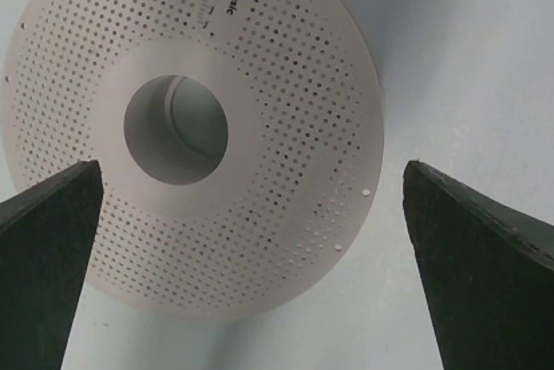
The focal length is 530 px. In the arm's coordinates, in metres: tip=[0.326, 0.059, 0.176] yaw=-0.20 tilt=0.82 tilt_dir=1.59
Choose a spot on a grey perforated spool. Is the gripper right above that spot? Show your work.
Grey perforated spool: pixel (173, 0)
Spot straight below the gripper: (300, 130)
Gap right in the picture: about -0.060 m
Gap up in the picture: about 0.059 m
Picture right, in the arm's axes = (cos(yaw), sin(yaw)) = (cos(-0.20), sin(-0.20)) = (0.980, -0.199)
Picture up, in the arm's axes = (-sin(yaw), cos(yaw)) = (0.199, 0.980)
Move = gap right * picture right + gap up * picture up = -0.060 * (0.980, -0.199) + 0.059 * (0.199, 0.980) = (-0.047, 0.070) m
Target = tip + move = (0.326, 0.059) + (-0.047, 0.070) = (0.279, 0.129) m
Distance to move = sqrt((-0.047)^2 + 0.070^2) = 0.084 m
Lined up (within 0.02 m)? 0.084 >= 0.02, so no
